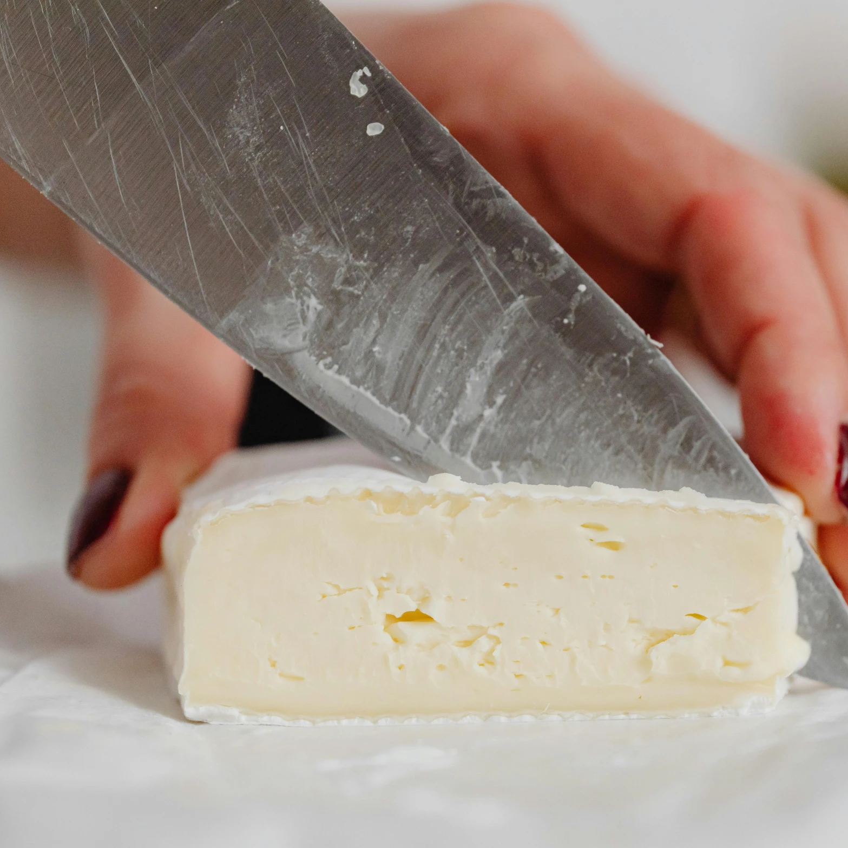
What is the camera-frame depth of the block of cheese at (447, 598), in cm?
28.0
